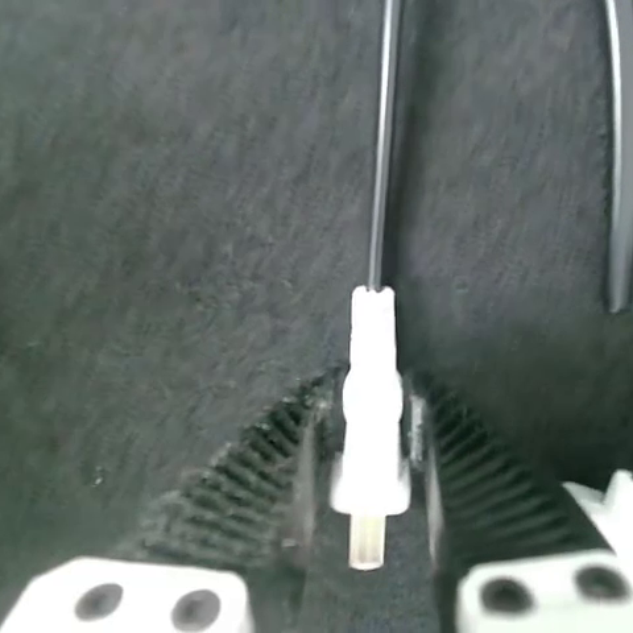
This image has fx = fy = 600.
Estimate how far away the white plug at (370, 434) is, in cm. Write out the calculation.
Actual size ~ 5.4 cm
Opposite edges: (370, 289), (370, 569)
Apparent size = 569 - 289 = 280 px
Distance from the camera = focal length * actual size / apparent size = 600 * 5.4 / 280 = 11.6 cm
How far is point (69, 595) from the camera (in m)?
0.074
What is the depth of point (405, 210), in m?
0.107
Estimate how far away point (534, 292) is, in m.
0.111
